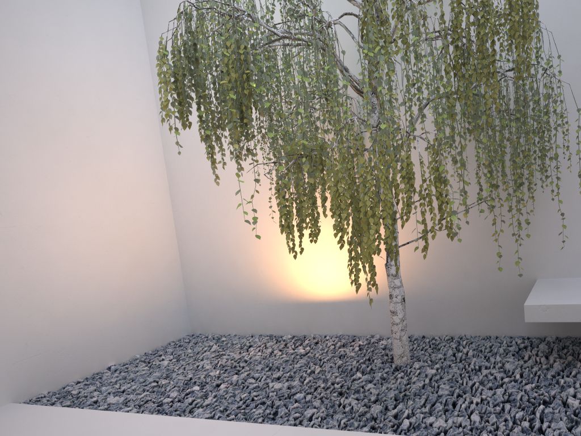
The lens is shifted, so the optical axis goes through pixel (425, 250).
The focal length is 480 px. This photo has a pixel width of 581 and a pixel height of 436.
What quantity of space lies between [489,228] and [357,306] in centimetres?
125

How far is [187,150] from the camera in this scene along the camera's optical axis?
13.6ft

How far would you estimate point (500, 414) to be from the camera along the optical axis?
7.63 ft

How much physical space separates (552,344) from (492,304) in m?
0.52

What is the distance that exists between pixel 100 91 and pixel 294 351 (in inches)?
101

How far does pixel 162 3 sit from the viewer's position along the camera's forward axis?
402 centimetres

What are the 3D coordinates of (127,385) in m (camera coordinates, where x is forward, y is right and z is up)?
(3.23, -1.99, -0.92)

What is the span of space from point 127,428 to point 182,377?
2.59 feet

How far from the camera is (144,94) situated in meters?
4.10

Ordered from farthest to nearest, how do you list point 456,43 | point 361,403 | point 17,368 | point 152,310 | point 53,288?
point 152,310 → point 53,288 → point 17,368 → point 361,403 → point 456,43

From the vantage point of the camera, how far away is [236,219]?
4.10 metres

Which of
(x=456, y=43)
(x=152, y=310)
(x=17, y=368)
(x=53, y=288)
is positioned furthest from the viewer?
(x=152, y=310)

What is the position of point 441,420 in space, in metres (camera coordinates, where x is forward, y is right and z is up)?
(2.28, 0.10, -0.81)

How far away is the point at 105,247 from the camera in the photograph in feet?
12.2

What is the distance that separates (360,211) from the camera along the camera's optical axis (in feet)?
6.74

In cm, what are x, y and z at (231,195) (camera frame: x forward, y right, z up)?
(408, -166, 47)

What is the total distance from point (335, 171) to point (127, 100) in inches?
117

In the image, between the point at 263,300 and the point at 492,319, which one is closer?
the point at 492,319

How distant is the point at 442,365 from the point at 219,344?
2.10 metres

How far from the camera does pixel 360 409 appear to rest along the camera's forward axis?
256 cm

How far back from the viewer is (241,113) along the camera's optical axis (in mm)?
2310

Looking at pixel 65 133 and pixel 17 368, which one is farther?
pixel 65 133

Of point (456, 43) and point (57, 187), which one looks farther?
point (57, 187)
